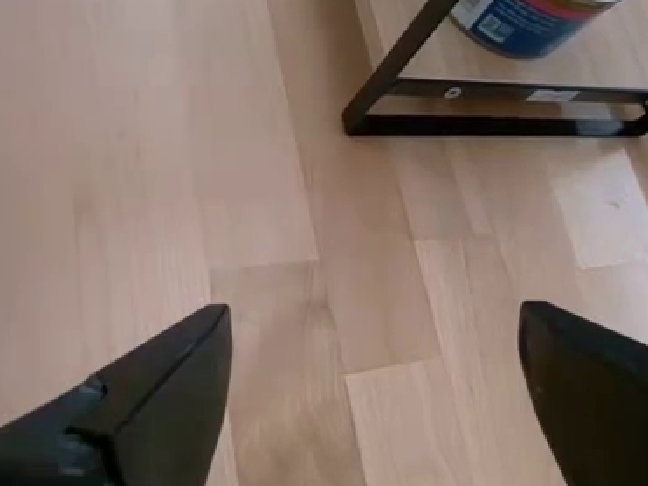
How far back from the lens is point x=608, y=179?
about 12.6 inches
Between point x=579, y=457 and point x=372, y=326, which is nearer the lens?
point x=579, y=457
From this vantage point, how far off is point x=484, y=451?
about 9.3 inches
